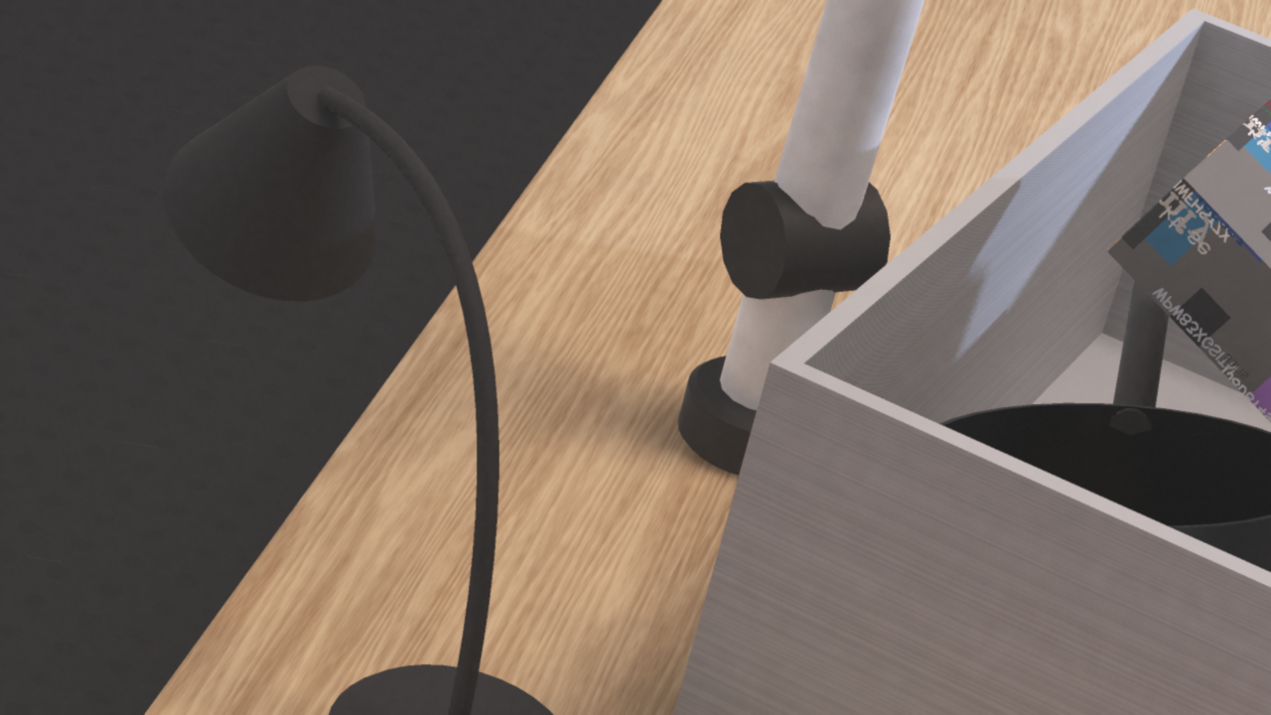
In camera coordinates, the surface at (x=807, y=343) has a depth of 1.54 metres.
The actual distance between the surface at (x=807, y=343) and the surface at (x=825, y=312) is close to 0.30 metres.
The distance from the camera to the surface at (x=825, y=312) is 1.84 metres.
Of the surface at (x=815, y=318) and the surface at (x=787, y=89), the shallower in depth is the surface at (x=815, y=318).
